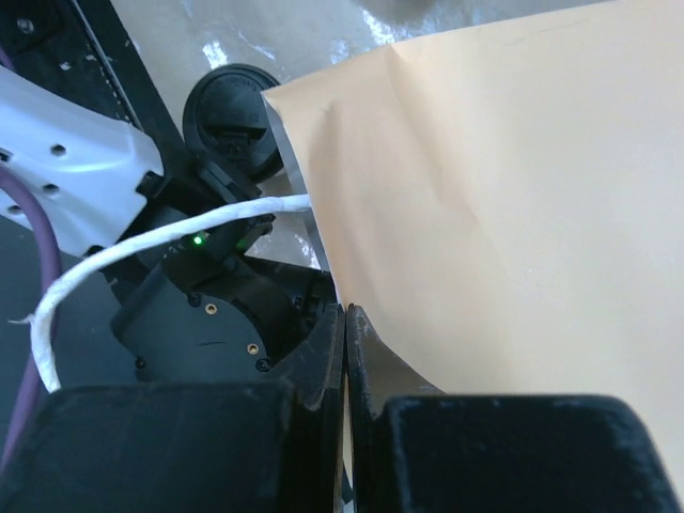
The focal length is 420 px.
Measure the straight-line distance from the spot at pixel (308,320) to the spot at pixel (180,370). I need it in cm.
7.3 cm.

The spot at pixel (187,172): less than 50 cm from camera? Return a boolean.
True

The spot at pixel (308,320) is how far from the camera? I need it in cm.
22.7 cm.

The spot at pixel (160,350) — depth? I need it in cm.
17.4 cm.

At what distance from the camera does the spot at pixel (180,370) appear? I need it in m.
0.175 m.

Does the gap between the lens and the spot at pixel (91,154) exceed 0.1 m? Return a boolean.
True

